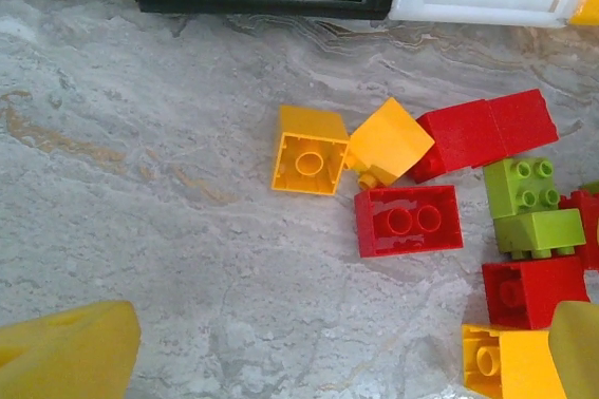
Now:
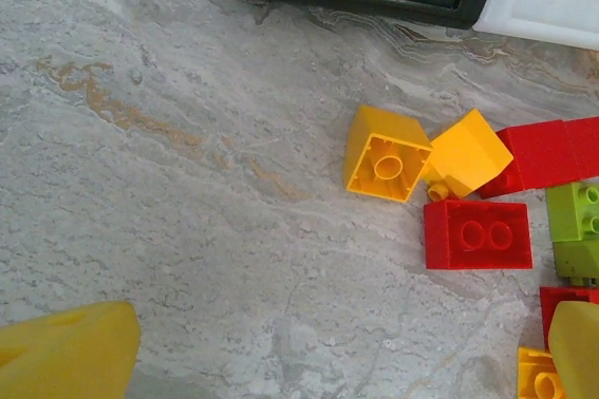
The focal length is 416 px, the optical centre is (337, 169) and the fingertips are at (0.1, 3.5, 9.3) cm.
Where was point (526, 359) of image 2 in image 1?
[469, 335]
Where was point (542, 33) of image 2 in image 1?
[459, 15]
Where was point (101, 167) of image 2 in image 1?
[27, 191]
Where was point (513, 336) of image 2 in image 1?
[456, 314]
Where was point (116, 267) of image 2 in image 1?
[48, 285]
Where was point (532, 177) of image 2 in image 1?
[457, 159]
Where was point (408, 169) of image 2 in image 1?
[332, 163]
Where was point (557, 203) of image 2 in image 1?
[493, 180]
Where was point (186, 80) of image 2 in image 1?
[106, 99]
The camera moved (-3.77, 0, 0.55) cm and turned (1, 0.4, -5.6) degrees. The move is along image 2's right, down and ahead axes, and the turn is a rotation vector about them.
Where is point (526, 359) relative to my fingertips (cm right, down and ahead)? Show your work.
Same point in image 1: (469, 335)
Lens distortion: small
Corrected for the turn = (469, 335) rotated by (-1, -0.4, 5.6) degrees = (450, 355)
Shift in x = 450 - 526 = -76 px
Pixels from centre = 450 - 337 = 113 px
Depth = (focal length * move right - pixels from centre * move ahead) / shift = (416 * (-3.77) - 113 * 0.55) / (-76) = (-1568.32 - 62.15) / (-76) = -1630.47 / (-76) = 21.5 cm
Right of the camera = (x - centre x) * depth / focal length = (526 - 337) * 21.5 / 416 = 9.8 cm
Down from the camera = (y - centre y) * depth / focal length = (359 - 169) * 21.5 / 416 = 9.8 cm
From the fingertips = (right, down, depth) - fingertips = (9.8, 9.8, 21.5) - (0.1, 3.5, 9.3) = (9.7, 6.3, 12.2) cm
Between the fingers? no
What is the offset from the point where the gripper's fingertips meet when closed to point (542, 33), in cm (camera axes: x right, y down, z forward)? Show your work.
Same point in image 1: (459, 15)
Lens distortion: small
Corrected for the turn = (459, 15) rotated by (-1, -0.4, 5.6) degrees = (469, 36)
Shift in x = 469 - 542 = -73 px
Pixels from centre = 469 - 337 = 132 px
Depth = (focal length * move right - pixels from centre * move ahead) / shift = (416 * (-3.77) - 132 * 0.55) / (-73) = (-1568.32 - 72.6) / (-73) = -1640.92 / (-73) = 22.5 cm
Right of the camera ≈ 11.2 cm
Down from the camera ≈ -7.5 cm
From the fingertips = (right, down, depth) - fingertips = (11.2, -7.5, 22.5) - (0.1, 3.5, 9.3) = (11.1, -11.0, 13.2) cm
Between the fingers? no
